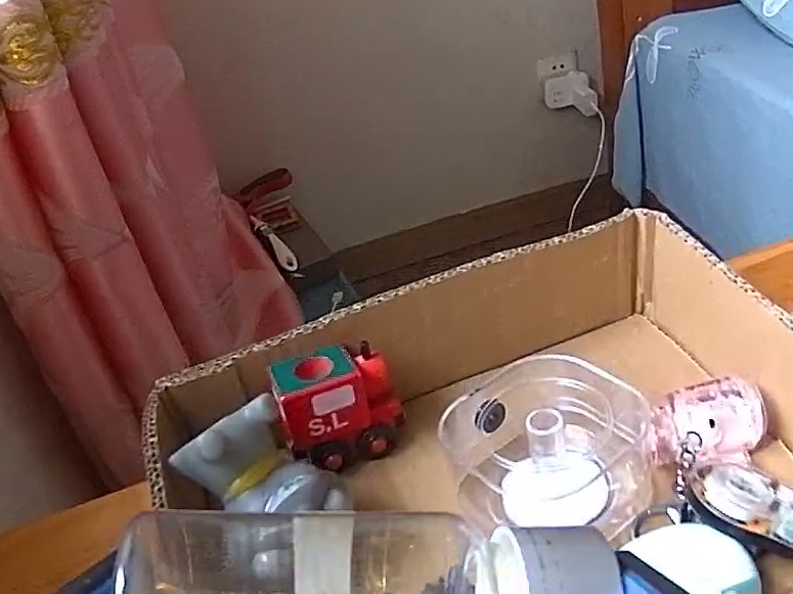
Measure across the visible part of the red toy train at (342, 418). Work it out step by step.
Actual size ≈ 5.2 cm
Opposite edges: (320, 349), (356, 459)
Apparent size = √((356 - 320)² + (459 - 349)²) = 116 px
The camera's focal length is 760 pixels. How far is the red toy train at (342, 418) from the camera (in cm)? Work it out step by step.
Distance = focal length · actual size / apparent size = 760 · 5.2 / 116 = 34.1 cm
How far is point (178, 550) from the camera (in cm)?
11.9
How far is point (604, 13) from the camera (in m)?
1.136
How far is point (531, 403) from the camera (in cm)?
33.7
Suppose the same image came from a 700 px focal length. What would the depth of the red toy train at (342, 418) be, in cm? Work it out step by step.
Distance = focal length · actual size / apparent size = 700 · 5.2 / 116 = 31.4 cm
